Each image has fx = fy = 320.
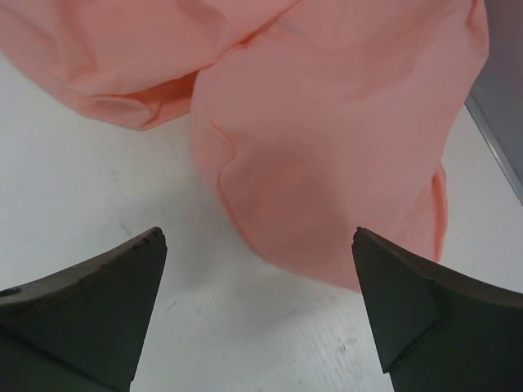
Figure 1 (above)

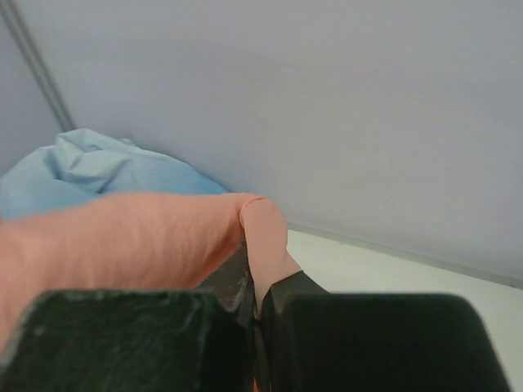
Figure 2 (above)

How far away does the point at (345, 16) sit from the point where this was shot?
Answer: 46.2 centimeters
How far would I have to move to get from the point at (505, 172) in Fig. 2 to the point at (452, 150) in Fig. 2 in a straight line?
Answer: 9.6 centimeters
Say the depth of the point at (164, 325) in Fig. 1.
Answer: 23.5 centimeters
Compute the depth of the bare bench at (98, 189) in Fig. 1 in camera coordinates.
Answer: 24.5 centimeters
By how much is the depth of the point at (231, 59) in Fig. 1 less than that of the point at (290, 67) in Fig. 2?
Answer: 35.7 centimeters
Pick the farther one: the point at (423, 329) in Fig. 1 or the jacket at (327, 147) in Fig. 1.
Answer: the jacket at (327, 147) in Fig. 1
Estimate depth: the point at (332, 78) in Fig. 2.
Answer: 52.9 centimeters
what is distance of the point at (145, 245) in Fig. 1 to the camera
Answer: 12.3 centimeters
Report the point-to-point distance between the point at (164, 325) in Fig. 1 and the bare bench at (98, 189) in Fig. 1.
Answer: 11.6 centimeters
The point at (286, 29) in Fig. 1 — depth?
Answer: 19.2 centimeters
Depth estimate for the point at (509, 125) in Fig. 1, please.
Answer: 24.9 centimeters
